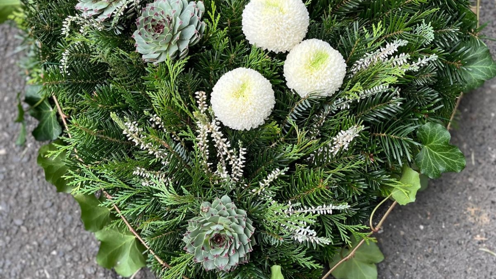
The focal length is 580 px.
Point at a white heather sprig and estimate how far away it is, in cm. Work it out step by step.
Pixel: (203, 129)
Edge pixels: (201, 92), (209, 171)
Apparent size = √((209 − 201)² + (171 − 92)²) = 79 px
Physical size ≈ 7.4 cm
Depth = focal length × physical size / apparent size = 580 × 7.4 / 79 = 54.3 cm
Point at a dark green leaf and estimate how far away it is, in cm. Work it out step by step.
Pixel: (43, 115)
Edge pixels: (31, 85), (52, 139)
Apparent size = √((52 − 31)² + (139 − 85)²) = 58 px
Physical size ≈ 6.9 cm
Depth = focal length × physical size / apparent size = 580 × 6.9 / 58 = 69.0 cm
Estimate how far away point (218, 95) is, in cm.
52.9
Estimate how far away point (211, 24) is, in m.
0.57
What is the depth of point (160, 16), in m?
0.55
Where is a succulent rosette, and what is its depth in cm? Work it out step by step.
Pixel: (220, 235)
Edge pixels: (215, 269), (225, 195)
Apparent size = √((225 − 215)² + (269 − 195)²) = 75 px
Physical size ≈ 6.8 cm
Depth = focal length × physical size / apparent size = 580 × 6.8 / 75 = 52.6 cm
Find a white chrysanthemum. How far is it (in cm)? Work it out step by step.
Pixel: (242, 99)
Edge pixels: (212, 104), (273, 93)
Apparent size = √((273 − 212)² + (104 − 93)²) = 62 px
Physical size ≈ 5.7 cm
Depth = focal length × physical size / apparent size = 580 × 5.7 / 62 = 53.3 cm
